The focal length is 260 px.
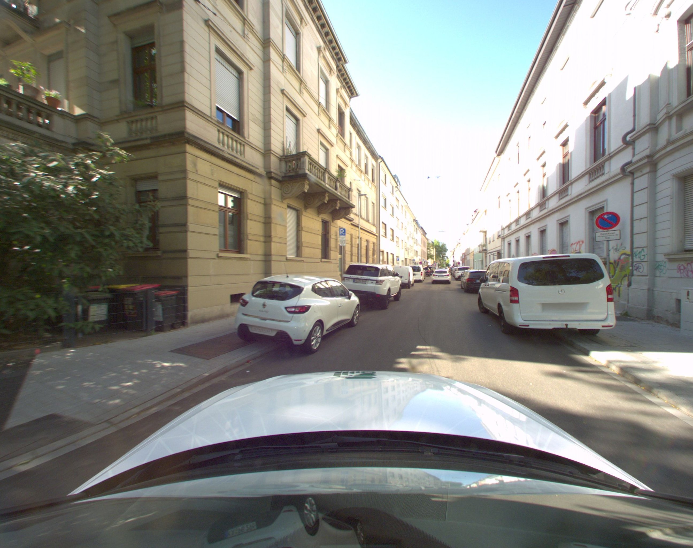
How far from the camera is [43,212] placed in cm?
438

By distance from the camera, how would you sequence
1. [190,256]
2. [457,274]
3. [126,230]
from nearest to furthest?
1. [126,230]
2. [190,256]
3. [457,274]

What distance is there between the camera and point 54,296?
4.63 meters

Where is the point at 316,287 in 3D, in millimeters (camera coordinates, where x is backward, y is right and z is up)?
(-5424, -733, -307)

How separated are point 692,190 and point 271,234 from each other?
37.5 ft

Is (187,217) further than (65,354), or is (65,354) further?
(187,217)

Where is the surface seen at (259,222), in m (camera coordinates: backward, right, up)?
(-9.23, -3.26, 1.76)

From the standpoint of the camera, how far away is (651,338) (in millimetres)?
5384

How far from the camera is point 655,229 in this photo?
698 centimetres

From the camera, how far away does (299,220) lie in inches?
447

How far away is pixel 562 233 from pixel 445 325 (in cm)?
1007

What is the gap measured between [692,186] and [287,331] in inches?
383

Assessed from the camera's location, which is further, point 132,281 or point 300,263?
point 300,263

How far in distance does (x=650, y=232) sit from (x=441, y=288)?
12.6 meters

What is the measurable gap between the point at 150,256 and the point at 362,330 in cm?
607

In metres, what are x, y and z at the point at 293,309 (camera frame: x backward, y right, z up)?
(-4.84, -1.09, -0.69)

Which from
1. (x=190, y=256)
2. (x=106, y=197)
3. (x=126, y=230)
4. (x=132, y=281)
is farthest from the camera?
(x=132, y=281)

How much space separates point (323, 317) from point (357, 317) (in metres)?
2.68

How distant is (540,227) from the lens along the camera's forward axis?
15322 mm

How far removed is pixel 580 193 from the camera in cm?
1054

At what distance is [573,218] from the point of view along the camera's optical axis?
11377 mm

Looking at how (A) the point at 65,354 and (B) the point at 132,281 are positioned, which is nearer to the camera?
(A) the point at 65,354

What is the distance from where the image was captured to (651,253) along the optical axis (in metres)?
7.11
